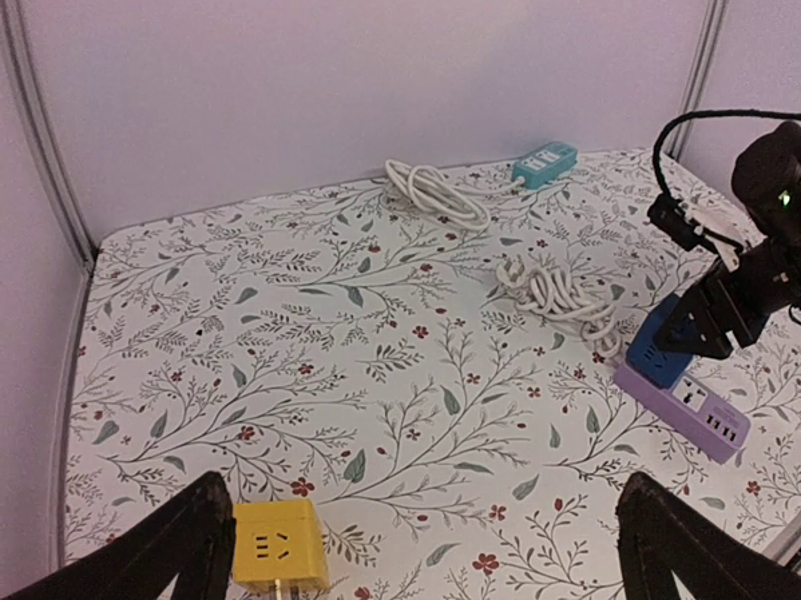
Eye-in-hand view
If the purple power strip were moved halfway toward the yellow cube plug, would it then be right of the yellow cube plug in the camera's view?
Yes.
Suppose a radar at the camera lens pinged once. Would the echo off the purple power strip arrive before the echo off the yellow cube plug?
No.
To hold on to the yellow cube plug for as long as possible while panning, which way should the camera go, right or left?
Left.
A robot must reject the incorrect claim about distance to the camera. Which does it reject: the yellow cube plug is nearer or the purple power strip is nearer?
The purple power strip is nearer.
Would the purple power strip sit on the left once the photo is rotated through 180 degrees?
Yes.
